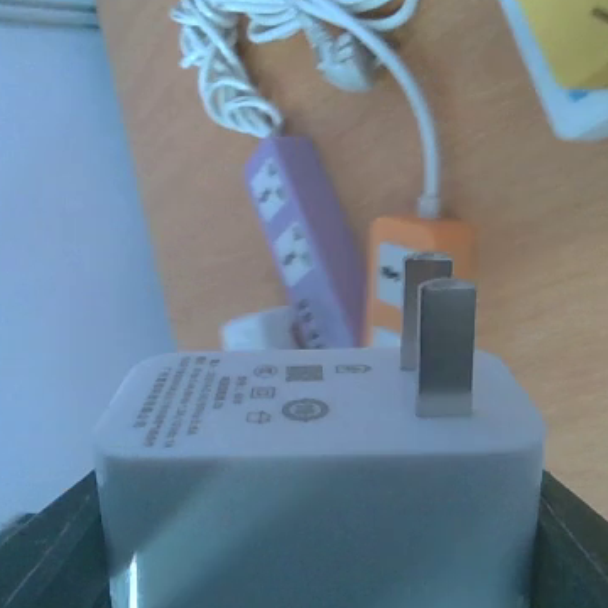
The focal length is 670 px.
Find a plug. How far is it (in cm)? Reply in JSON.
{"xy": [301, 526], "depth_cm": 7.3}
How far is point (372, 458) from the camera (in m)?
0.071
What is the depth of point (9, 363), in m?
0.658
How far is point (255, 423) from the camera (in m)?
0.077
